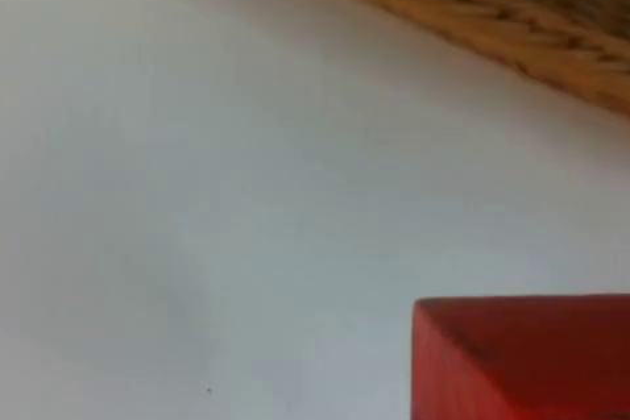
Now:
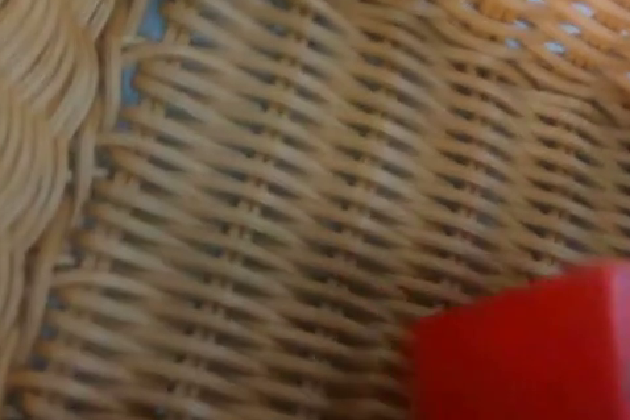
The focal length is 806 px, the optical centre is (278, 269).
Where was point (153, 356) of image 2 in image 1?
out of view
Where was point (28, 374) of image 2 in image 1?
out of view
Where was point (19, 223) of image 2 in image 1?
out of view
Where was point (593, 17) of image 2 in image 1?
out of view
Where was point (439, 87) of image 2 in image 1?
out of view
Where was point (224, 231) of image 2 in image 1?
out of view
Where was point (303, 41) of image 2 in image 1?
out of view
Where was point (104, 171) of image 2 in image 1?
out of view
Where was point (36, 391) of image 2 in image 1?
out of view
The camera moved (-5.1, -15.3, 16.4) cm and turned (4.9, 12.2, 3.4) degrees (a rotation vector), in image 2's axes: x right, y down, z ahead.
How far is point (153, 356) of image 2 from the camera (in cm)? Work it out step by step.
Same point in image 1: out of view, so can't triangulate
Depth ≈ 14.7 cm
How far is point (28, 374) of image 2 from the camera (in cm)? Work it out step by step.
Same point in image 1: out of view, so can't triangulate
Depth ≈ 13.7 cm
